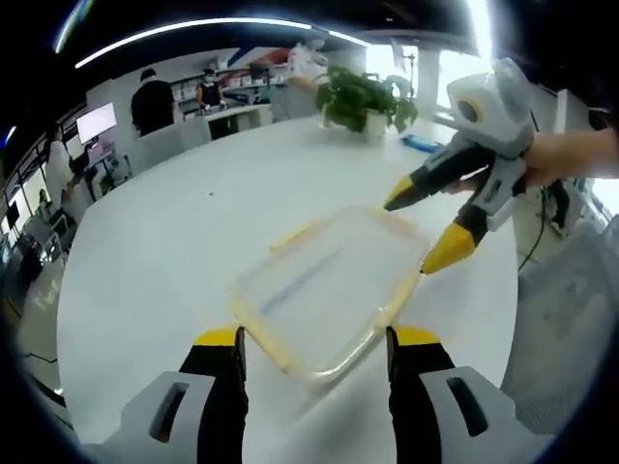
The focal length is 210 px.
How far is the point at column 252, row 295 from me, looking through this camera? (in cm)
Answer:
21.1 centimeters.
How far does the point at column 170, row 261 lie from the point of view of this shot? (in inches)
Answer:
10.2 inches.
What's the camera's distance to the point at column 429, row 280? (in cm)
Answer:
22.5 centimeters.
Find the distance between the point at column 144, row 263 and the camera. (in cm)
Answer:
25.3 centimeters.
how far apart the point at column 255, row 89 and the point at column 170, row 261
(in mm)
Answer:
5456 millimeters.
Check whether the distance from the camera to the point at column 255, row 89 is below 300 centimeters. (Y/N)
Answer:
N.
